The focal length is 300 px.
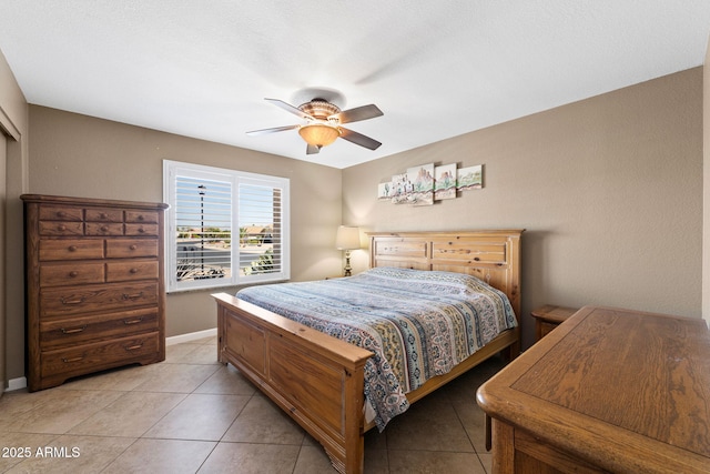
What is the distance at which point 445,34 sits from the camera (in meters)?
1.83

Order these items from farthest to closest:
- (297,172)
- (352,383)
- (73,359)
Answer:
(297,172) → (73,359) → (352,383)

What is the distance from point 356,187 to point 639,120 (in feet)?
11.1

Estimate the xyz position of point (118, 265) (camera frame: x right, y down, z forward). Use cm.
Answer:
(-220, 27, 279)

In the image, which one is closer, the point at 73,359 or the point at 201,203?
the point at 73,359

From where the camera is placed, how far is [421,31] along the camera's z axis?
1.80 m

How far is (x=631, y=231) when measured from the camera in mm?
2451

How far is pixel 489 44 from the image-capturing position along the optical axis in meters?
1.93

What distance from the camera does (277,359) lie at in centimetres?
213

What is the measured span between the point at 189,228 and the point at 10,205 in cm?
142

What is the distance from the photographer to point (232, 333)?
2.77 meters

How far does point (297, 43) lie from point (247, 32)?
0.98 ft

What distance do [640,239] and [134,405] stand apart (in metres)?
4.14

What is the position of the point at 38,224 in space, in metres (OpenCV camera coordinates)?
(-2.57, -0.10, 2.44)

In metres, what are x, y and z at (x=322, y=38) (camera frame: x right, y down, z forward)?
(-0.20, -1.23, 1.86)

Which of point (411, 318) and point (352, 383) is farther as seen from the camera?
point (411, 318)

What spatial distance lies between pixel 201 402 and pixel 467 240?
9.56 feet

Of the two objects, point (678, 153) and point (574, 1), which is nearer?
point (574, 1)

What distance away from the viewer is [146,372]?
9.12 ft

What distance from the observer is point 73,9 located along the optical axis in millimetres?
1649

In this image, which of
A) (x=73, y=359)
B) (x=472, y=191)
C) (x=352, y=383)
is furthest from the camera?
(x=472, y=191)

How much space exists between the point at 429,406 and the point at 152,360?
265 centimetres

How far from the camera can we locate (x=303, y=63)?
211cm
